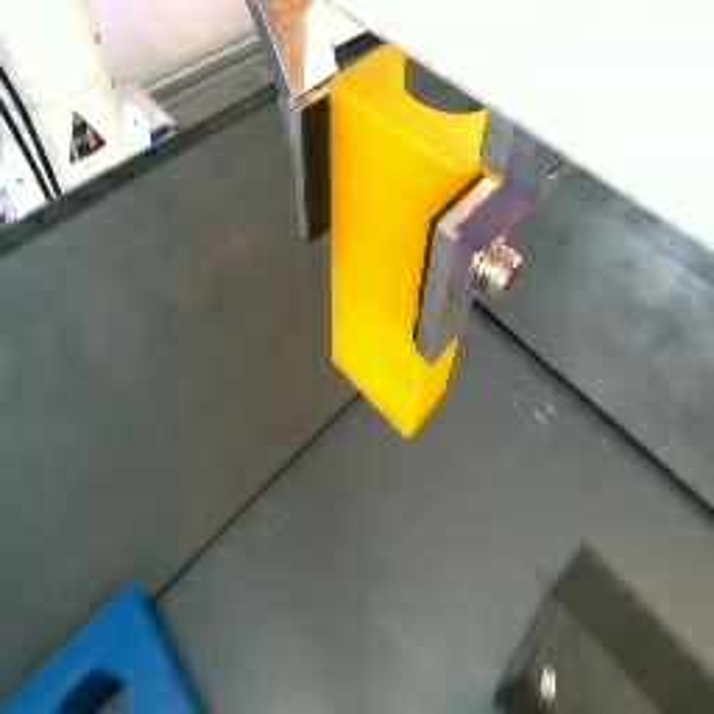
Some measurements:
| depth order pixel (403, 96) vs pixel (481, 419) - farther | Pixel (481, 419). |
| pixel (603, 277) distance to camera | 0.42 m. |
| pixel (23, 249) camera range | 0.28 m. |
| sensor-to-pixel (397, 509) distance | 0.38 m. |
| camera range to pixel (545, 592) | 0.35 m. |
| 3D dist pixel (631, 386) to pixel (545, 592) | 0.17 m. |
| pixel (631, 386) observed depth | 0.40 m. |
